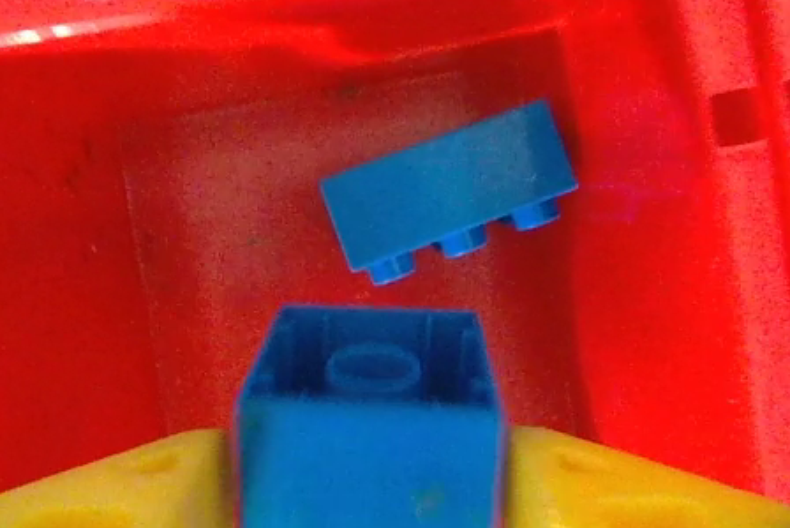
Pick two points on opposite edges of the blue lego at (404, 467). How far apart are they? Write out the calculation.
Actual size ≈ 3.1 cm
Opposite edges: (237, 467), (505, 467)
Apparent size = 505 - 237 = 268 px
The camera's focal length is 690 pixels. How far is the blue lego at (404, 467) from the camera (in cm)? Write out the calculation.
Distance = focal length * actual size / apparent size = 690 * 3.1 / 268 = 8.0 cm
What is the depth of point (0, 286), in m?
0.103
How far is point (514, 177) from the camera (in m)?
0.134
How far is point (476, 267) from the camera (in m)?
0.163
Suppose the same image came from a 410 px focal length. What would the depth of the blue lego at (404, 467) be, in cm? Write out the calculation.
Distance = focal length * actual size / apparent size = 410 * 3.1 / 268 = 4.7 cm
